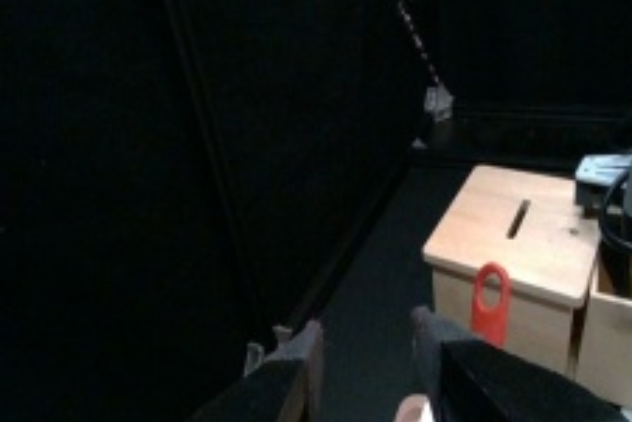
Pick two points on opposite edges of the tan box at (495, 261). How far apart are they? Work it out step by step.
Physical size: about 13.7 cm
Edges: (425, 247), (587, 281)
Size in the image = sqrt((587 - 425)^2 + (281 - 247)^2) = 166 px
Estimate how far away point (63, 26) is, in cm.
28.5
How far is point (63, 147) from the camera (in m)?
0.291
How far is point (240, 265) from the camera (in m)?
0.434
